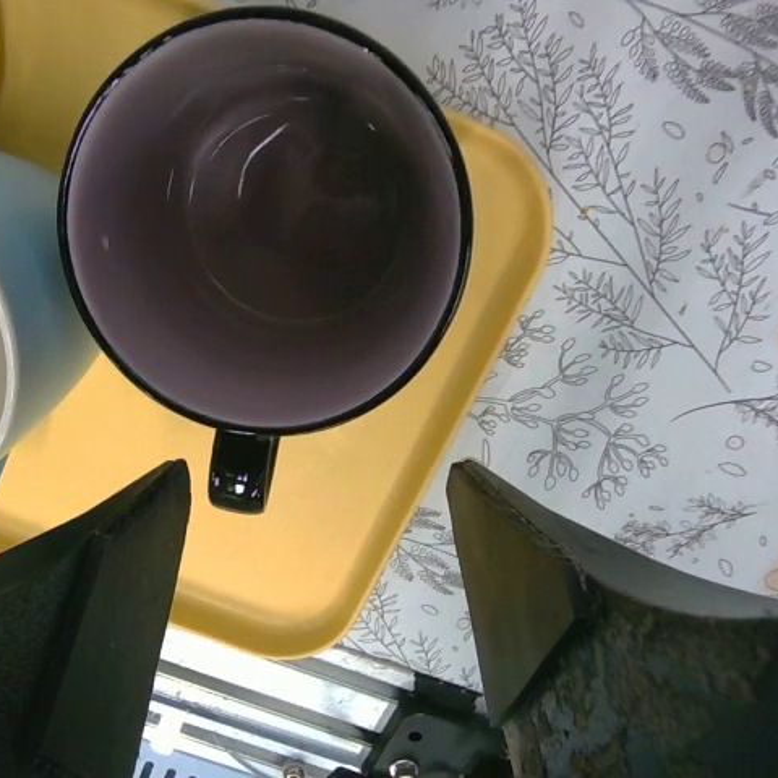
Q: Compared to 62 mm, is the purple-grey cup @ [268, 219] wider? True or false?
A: True.
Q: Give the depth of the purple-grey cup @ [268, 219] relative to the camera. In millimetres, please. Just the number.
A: 200
